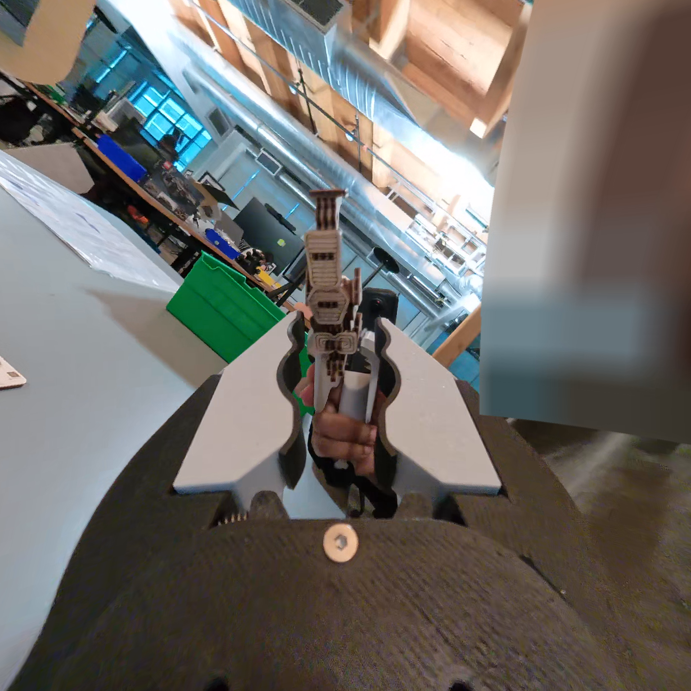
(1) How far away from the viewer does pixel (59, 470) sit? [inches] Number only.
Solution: 5.8
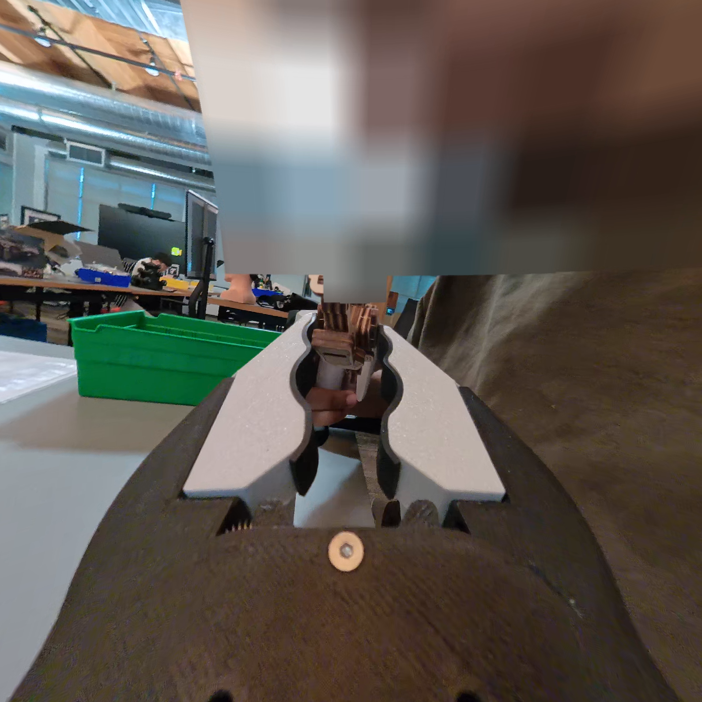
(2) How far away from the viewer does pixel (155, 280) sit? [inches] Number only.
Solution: 130.6
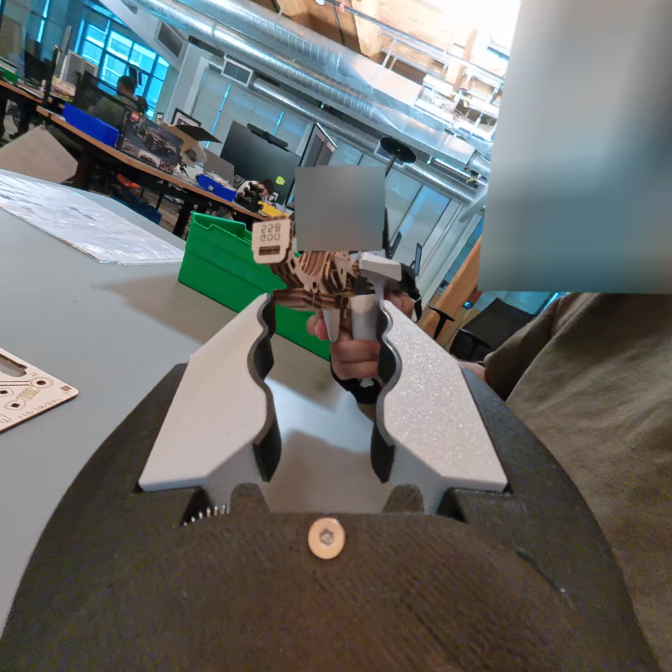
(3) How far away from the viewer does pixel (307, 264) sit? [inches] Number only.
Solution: 5.8
